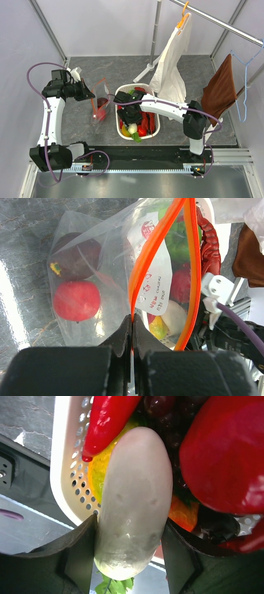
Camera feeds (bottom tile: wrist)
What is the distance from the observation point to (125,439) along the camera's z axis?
0.339 feet

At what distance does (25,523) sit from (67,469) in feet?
0.972

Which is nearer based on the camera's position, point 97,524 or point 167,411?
point 167,411

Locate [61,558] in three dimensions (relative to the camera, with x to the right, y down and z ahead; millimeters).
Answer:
(-28, 26, 65)

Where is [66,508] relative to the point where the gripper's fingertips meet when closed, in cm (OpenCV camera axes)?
(-6.5, -0.7, 1.8)

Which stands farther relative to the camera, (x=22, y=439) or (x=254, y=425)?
(x=22, y=439)

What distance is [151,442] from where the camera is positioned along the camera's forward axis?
0.102 metres

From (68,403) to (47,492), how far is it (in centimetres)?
22.0

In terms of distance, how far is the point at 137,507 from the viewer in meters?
0.102

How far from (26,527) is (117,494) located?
0.367 metres

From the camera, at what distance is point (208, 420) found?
78 millimetres

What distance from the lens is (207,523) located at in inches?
7.05

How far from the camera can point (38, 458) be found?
24.0 centimetres

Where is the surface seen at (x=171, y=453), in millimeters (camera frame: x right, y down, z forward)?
(38, -40, 153)

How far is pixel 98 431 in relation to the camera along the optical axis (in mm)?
109

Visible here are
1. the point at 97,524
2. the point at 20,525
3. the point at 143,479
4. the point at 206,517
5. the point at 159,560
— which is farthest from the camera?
the point at 20,525

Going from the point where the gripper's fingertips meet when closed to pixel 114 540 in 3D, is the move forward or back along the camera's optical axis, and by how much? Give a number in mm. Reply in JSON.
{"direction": "back", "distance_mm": 39}

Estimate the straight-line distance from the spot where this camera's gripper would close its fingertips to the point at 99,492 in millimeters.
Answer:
44

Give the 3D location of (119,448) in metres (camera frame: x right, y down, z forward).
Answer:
(-0.008, -0.030, 0.103)

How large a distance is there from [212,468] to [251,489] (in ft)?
0.062

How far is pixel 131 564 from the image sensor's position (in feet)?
0.387

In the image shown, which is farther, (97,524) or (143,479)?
(97,524)

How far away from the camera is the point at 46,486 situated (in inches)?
10.79

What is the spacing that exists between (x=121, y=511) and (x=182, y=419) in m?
0.080

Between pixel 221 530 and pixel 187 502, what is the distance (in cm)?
4.7

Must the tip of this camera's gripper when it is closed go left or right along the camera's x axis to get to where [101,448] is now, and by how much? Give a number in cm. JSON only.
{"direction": "left", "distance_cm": 2.1}

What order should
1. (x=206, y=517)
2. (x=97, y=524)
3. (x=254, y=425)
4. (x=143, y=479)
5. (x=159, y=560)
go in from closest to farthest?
(x=254, y=425)
(x=143, y=479)
(x=97, y=524)
(x=206, y=517)
(x=159, y=560)
